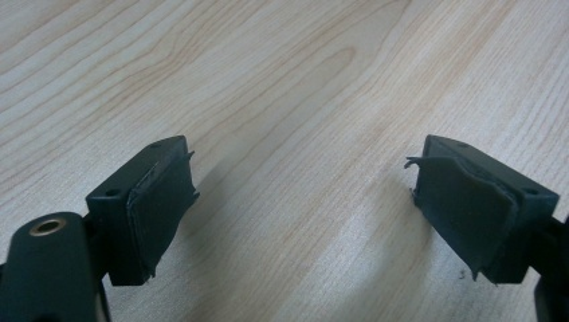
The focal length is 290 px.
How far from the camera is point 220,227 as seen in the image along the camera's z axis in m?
0.10

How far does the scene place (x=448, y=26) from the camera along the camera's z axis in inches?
5.49

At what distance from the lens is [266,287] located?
97 millimetres

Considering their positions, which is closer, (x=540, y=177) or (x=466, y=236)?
(x=466, y=236)

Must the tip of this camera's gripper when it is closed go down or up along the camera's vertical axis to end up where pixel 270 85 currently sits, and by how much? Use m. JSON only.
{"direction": "up", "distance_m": 0.039}

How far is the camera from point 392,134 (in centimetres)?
11.7

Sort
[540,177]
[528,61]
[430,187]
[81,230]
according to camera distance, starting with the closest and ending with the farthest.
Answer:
[81,230] → [430,187] → [540,177] → [528,61]

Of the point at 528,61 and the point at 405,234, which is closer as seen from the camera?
the point at 405,234

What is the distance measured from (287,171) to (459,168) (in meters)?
0.06

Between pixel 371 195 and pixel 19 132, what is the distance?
0.467 feet

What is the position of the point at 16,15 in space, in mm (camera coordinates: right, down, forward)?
(-130, -71, 141)

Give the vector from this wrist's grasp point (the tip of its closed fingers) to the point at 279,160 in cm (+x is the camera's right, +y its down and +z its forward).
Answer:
(-1.2, -0.7, 0.1)

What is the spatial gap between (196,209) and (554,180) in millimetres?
136

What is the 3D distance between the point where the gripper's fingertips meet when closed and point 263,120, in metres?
0.03

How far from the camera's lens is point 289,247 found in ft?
0.33

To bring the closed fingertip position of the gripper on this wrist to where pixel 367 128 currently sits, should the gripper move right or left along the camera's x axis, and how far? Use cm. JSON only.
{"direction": "right", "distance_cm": 2.4}

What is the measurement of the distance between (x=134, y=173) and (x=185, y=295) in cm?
4.9

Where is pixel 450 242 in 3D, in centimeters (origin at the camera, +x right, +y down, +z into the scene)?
(4.7, 2.3, 8.1)

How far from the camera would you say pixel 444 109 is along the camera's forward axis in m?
0.12

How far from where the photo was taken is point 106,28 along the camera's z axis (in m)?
0.14

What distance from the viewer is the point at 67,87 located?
0.412 ft

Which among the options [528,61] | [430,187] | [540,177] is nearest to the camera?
[430,187]

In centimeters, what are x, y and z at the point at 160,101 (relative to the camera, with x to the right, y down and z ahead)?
(-5.2, -2.5, 12.3)

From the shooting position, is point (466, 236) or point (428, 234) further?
point (428, 234)

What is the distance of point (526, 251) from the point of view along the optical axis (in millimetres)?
66

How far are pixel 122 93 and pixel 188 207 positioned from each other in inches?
2.45

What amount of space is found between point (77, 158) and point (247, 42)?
3.45 inches
